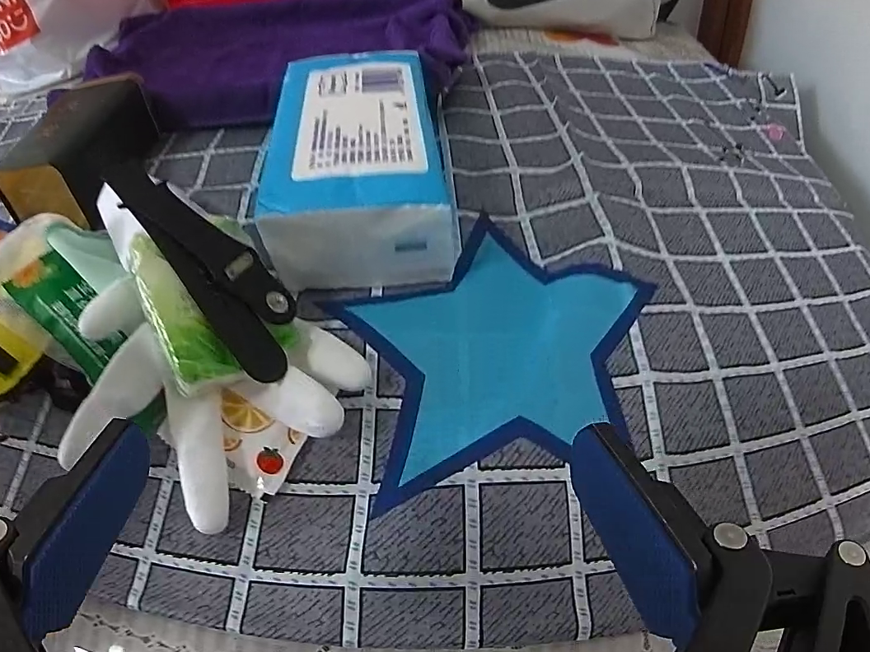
Operator: Horizontal direction for moving the blue tissue pack to the blue star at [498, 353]? (left/right)
Robot: right
Operator: If the fingers spread to 0.2 meters, is the blue tissue pack narrow enough for them?
Robot: yes
Operator: Answer down or up: on screen, which way is the blue tissue pack from the blue star?
Robot: up
